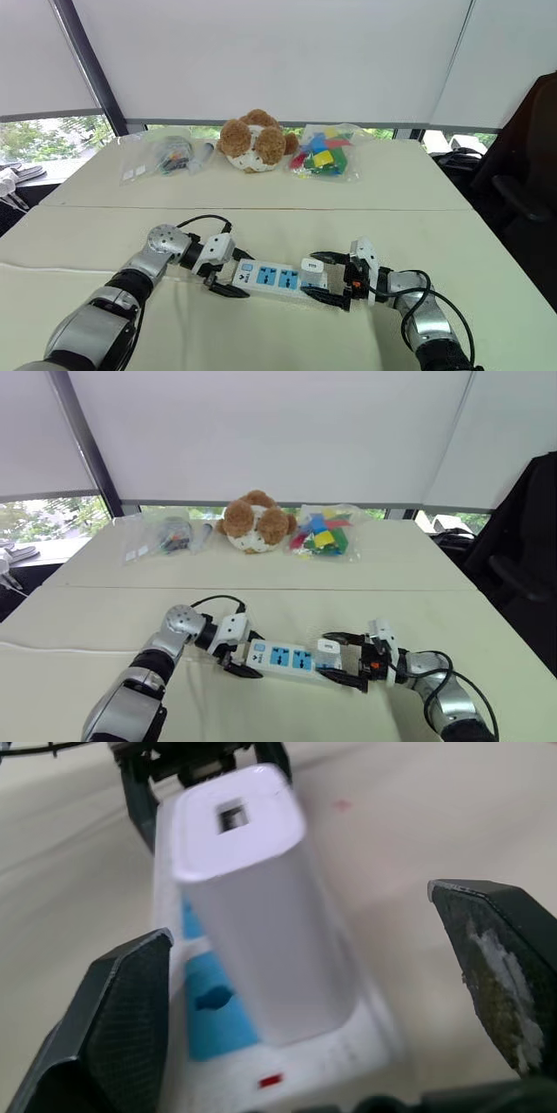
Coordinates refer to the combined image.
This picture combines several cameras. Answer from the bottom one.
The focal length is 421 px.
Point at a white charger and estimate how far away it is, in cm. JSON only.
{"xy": [262, 910], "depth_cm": 7.5}
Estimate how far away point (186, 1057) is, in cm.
9.4
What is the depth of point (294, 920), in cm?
7.6
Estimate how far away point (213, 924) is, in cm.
7.5
